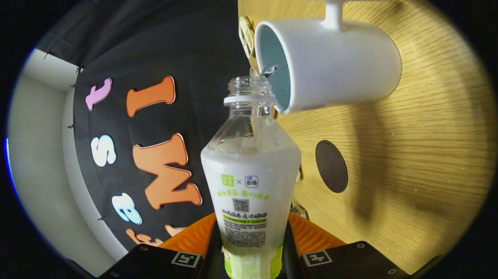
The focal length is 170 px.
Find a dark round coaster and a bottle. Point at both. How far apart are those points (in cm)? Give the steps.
Dark round coaster: pixel (332, 166), depth ~ 26.5 cm
Bottle: pixel (251, 153), depth ~ 8.1 cm
Offset across the image ~ 14.3 cm
Depth offset = 26.5 - 8.1 = 18.4 cm
Distance = sqrt(offset across the image**2 + depth offset**2) = sqrt(14.3**2 + 18.4**2) = 23.3 cm
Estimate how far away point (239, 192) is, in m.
0.083
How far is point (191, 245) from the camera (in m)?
0.080
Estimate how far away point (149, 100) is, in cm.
67.7
